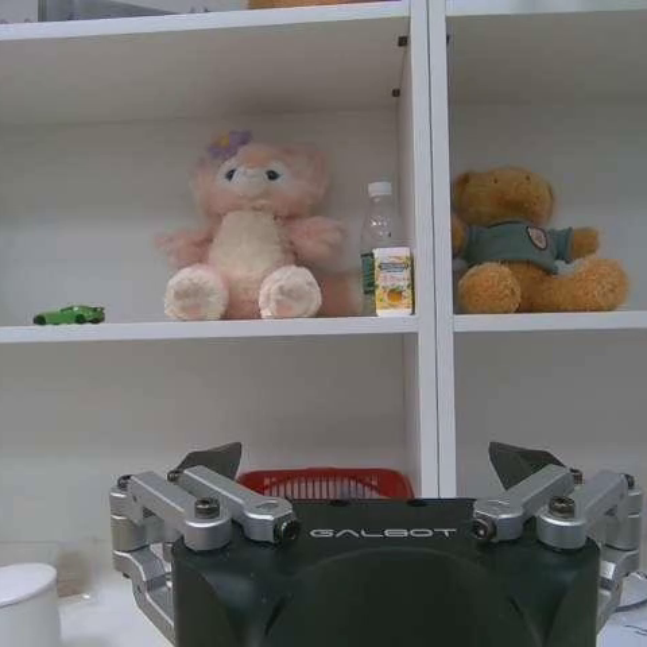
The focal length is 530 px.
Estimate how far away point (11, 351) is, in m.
0.838
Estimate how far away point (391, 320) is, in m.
0.581
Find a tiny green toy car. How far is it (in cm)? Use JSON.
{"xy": [74, 313], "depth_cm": 63.5}
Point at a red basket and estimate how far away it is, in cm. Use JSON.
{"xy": [314, 481], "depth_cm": 81.2}
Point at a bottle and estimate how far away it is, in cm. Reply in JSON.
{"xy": [386, 256], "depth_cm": 61.3}
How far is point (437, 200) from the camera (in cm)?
57.9
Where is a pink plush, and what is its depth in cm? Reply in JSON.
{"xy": [245, 268], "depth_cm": 67.3}
